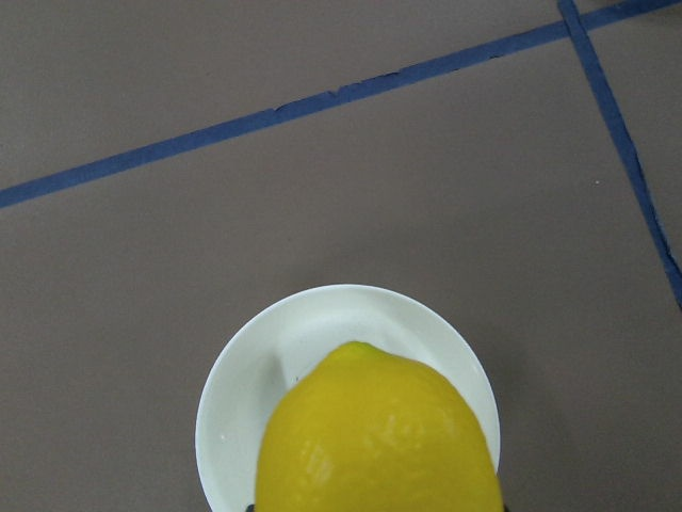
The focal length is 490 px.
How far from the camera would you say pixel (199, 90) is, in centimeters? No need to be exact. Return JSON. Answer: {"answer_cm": 27}
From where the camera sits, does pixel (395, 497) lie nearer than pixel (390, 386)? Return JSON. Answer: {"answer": true}
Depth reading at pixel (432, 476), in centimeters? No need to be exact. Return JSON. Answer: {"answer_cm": 14}
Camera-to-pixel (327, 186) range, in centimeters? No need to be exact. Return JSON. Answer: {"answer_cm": 26}
